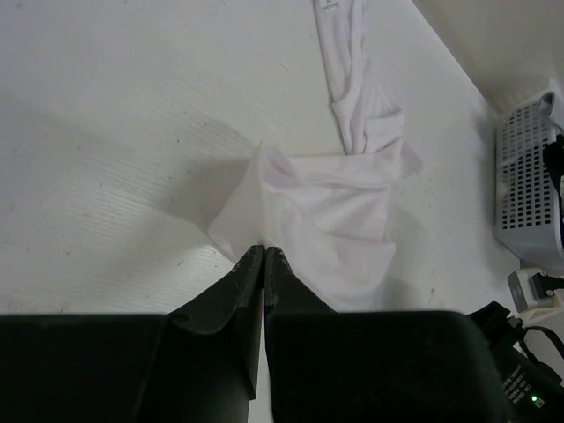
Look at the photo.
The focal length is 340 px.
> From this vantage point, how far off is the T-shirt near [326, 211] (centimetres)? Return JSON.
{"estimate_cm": 34}
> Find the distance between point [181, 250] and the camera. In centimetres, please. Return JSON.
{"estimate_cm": 25}
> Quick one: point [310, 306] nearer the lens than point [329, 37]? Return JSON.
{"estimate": true}
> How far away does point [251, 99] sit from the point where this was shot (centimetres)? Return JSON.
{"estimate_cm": 30}
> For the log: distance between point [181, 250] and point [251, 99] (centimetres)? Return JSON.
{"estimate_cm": 15}
